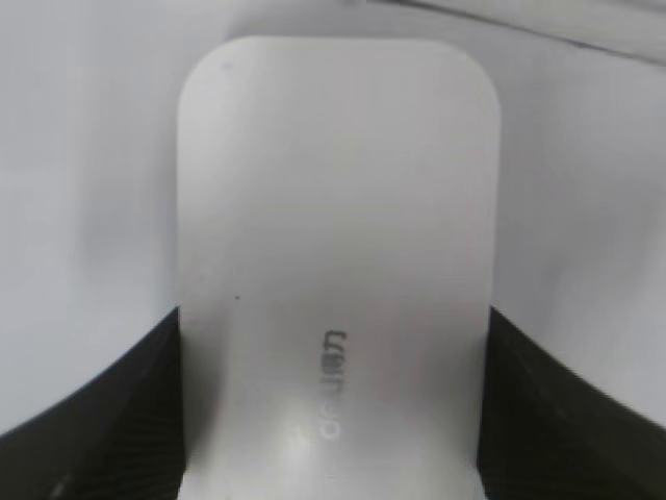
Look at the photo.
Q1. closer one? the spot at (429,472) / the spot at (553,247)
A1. the spot at (429,472)

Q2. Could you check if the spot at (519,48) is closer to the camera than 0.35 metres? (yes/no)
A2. yes

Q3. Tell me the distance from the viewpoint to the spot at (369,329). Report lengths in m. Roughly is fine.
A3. 0.10 metres

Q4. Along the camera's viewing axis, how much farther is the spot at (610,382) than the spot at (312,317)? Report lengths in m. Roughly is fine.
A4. 0.07 metres

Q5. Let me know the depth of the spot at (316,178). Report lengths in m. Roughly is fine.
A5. 0.09 metres

